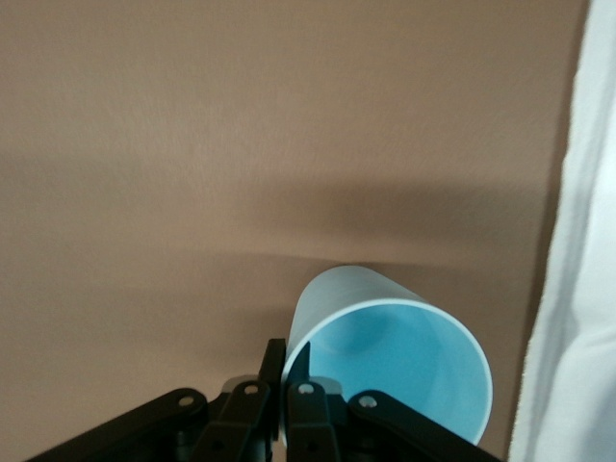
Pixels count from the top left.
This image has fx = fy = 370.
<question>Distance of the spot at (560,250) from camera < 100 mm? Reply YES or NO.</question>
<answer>NO.</answer>
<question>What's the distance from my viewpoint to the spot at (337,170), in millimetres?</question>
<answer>204 mm.</answer>
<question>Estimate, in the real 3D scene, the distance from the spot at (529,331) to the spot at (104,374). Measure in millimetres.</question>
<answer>255 mm.</answer>
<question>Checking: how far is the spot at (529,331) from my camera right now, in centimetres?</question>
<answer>21.7 cm.</answer>
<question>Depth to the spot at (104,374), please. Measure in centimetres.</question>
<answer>22.3 cm.</answer>
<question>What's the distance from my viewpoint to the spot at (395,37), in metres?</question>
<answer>0.193 m.</answer>
